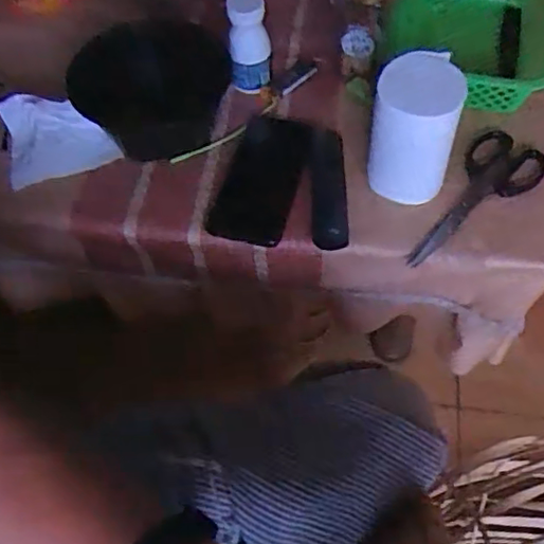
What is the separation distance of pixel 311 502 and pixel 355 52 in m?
0.486

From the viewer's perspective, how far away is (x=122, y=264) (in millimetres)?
701

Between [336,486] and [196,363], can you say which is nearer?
[336,486]

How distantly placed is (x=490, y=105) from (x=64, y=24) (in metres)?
0.513

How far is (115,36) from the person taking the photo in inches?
28.11

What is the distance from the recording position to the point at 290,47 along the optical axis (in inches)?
30.48

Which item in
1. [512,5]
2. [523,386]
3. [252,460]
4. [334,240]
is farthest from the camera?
[523,386]

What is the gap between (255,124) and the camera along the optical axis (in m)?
0.701

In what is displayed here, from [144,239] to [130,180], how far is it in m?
0.063

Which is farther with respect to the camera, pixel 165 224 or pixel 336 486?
pixel 165 224

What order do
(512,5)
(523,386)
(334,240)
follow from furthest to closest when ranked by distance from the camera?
(523,386) → (512,5) → (334,240)

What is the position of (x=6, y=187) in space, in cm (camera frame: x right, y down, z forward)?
(-28.4, -9.1, 68.5)

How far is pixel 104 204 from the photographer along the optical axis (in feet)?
2.082

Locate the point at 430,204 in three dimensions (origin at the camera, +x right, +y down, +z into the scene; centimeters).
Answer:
(16.3, -6.9, 64.0)

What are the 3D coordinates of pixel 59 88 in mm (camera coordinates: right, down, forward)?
(-234, -203, 698)

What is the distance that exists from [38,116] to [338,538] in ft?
1.708

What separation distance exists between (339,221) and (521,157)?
0.206m

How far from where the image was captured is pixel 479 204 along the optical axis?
618mm

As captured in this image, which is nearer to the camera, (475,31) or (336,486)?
(336,486)

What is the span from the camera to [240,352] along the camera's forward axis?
81.9cm

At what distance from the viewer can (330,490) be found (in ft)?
1.525

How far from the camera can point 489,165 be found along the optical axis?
64.3 cm

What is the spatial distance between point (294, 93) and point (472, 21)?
281mm
